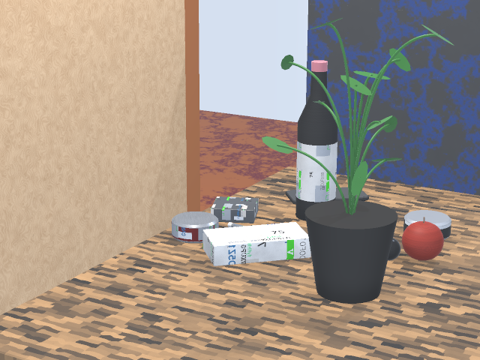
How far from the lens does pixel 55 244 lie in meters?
1.981

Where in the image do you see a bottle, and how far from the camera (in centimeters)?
(316,145), 180.8 centimeters

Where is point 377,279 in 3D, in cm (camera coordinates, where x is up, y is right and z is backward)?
(-15.1, 21.0, -148.3)

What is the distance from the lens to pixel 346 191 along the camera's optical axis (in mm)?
2013

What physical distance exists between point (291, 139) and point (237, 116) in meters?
0.753

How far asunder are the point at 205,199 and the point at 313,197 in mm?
3288

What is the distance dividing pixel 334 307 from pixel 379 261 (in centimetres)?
9.6

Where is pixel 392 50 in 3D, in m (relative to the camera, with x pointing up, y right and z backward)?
(0.193, 0.228, -1.452)

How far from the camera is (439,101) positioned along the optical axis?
212.5 cm

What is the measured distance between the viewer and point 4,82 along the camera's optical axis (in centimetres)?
178.4

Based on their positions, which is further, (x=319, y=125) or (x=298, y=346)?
(x=319, y=125)

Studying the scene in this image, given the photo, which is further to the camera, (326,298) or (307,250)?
(307,250)

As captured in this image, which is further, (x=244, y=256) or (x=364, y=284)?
(x=244, y=256)

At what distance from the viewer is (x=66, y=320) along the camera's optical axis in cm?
141.9

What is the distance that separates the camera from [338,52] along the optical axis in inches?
87.20

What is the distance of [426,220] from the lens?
1756 millimetres

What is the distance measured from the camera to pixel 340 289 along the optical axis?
58.08 inches

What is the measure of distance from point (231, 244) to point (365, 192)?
50.2 cm
